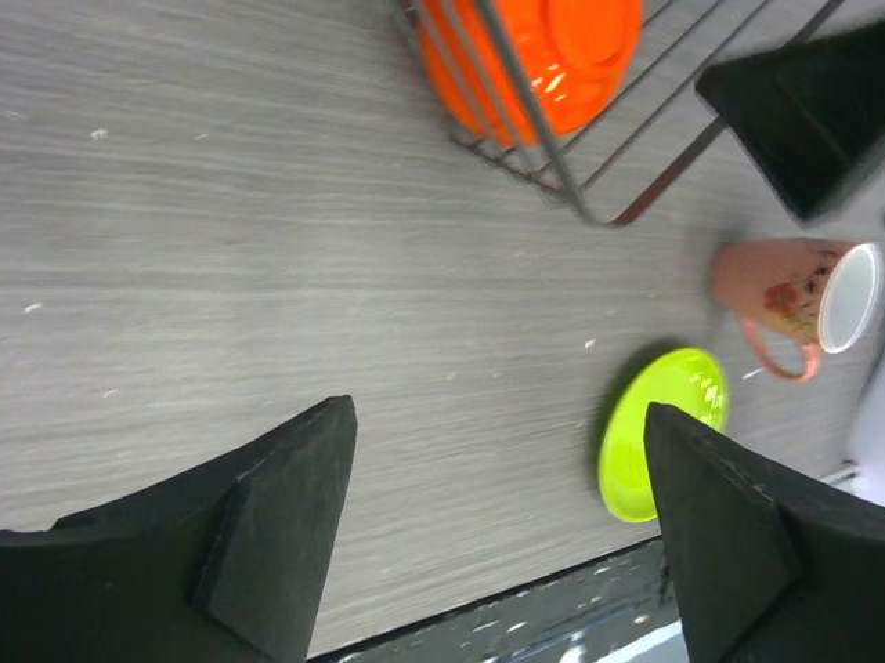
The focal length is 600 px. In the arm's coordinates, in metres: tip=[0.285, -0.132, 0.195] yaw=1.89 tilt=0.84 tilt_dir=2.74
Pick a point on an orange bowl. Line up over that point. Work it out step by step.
Orange bowl: at (574, 35)
Going straight down, the gripper lands at: (280, 289)
Gap right in the image ≈ 0.106 m
Gap up in the image ≈ 0.110 m
Image right, in the arm's axes = (cos(yaw), sin(yaw)) = (cos(1.89), sin(1.89)) = (-0.314, 0.949)
Image up, in the arm's axes = (-sin(yaw), cos(yaw)) = (-0.949, -0.314)
Move = gap right × image right + gap up × image up = 0.106 × (-0.314, 0.949) + 0.110 × (-0.949, -0.314) = (-0.138, 0.066) m
Goal = tip + move = (0.285, -0.132) + (-0.138, 0.066) = (0.147, -0.066) m
Length of the move = √((-0.138)² + 0.066²) = 0.153 m
Lined up before moving (within 0.02 m)? 0.153 ≥ 0.02, so no
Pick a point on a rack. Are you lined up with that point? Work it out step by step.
Rack: at (566, 187)
Going straight down, the gripper lands at: (280, 289)
Gap right in the image ≈ 0.083 m
Gap up in the image ≈ 0.050 m
Image right, in the arm's axes = (cos(yaw), sin(yaw)) = (cos(1.89), sin(1.89)) = (-0.314, 0.949)
Image up, in the arm's axes = (-sin(yaw), cos(yaw)) = (-0.949, -0.314)
Move = gap right × image right + gap up × image up = 0.083 × (-0.314, 0.949) + 0.050 × (-0.949, -0.314) = (-0.074, 0.063) m
Goal = tip + move = (0.285, -0.132) + (-0.074, 0.063) = (0.211, -0.069) m
Length of the move = √((-0.074)² + 0.063²) = 0.097 m
Lined up (within 0.02 m)? 0.097 ≥ 0.02, so no
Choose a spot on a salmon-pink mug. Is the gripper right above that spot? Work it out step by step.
Salmon-pink mug: at (798, 286)
Going straight down, the gripper lands at: (280, 289)
Gap right in the image ≈ 0.331 m
Gap up in the image ≈ -0.024 m
Image right, in the arm's axes = (cos(yaw), sin(yaw)) = (cos(1.89), sin(1.89)) = (-0.314, 0.949)
Image up, in the arm's axes = (-sin(yaw), cos(yaw)) = (-0.949, -0.314)
Move = gap right × image right + gap up × image up = 0.331 × (-0.314, 0.949) + (-0.024) × (-0.949, -0.314) = (-0.081, 0.322) m
Goal = tip + move = (0.285, -0.132) + (-0.081, 0.322) = (0.204, 0.190) m
Length of the move = √((-0.081)² + 0.322²) = 0.332 m
Lined up (within 0.02 m)? 0.332 ≥ 0.02, so no
